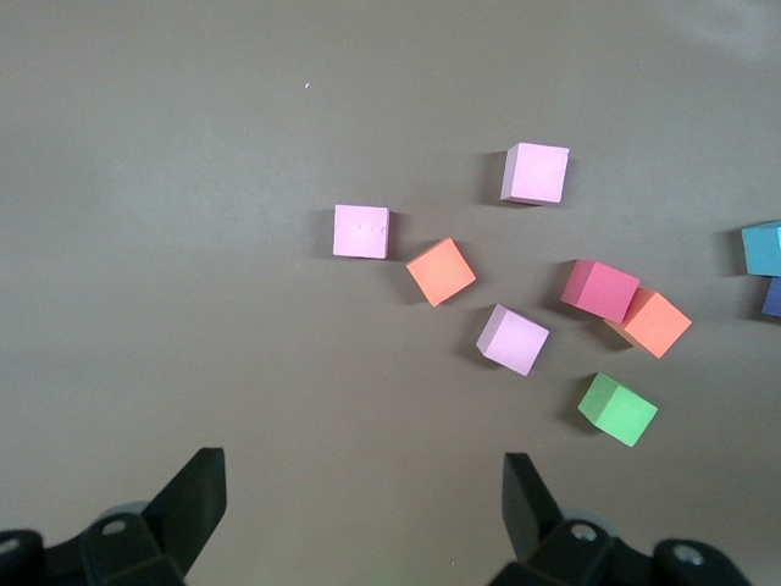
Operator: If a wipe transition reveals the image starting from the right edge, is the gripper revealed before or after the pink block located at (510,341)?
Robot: after
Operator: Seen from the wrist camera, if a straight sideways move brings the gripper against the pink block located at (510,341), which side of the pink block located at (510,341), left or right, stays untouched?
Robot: right
